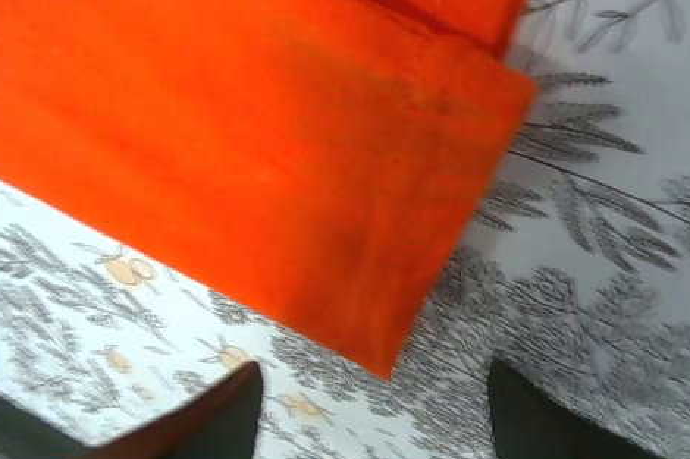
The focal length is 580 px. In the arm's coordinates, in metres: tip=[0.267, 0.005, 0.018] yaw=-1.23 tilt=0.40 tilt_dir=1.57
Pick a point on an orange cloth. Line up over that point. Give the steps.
Orange cloth: at (266, 115)
Going straight down, the gripper lands at: (379, 361)
Offset right in the image ~ -0.027 m
Offset up in the image ~ 0.062 m
Image right, in the arm's axes = (cos(yaw), sin(yaw)) = (cos(-1.23), sin(-1.23)) = (0.334, -0.942)
Image up, in the arm's axes = (-sin(yaw), cos(yaw)) = (0.942, 0.334)
Move = offset right * image right + offset up * image up = -0.027 * (0.334, -0.942) + 0.062 * (0.942, 0.334) = (0.049, 0.046) m
New position = tip + move = (0.267, 0.005) + (0.049, 0.046) = (0.316, 0.051) m
Length of the move = sqrt(0.049**2 + 0.046**2) = 0.067 m
Already lined up (within 0.02 m)? 0.067 >= 0.02, so no
